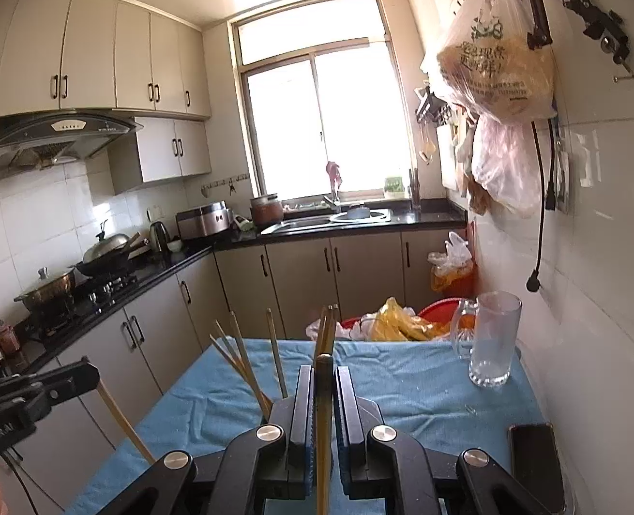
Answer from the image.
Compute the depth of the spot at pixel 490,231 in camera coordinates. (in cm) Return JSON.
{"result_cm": 96}
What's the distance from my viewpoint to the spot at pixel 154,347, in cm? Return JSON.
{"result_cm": 119}
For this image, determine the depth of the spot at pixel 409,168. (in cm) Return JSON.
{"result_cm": 185}
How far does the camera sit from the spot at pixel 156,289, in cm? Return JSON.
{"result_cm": 126}
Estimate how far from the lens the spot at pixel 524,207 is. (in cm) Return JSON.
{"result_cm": 53}
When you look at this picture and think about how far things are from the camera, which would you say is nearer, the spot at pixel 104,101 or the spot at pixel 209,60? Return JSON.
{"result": "spot at pixel 104,101"}
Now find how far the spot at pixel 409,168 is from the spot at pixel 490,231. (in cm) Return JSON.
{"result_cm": 102}
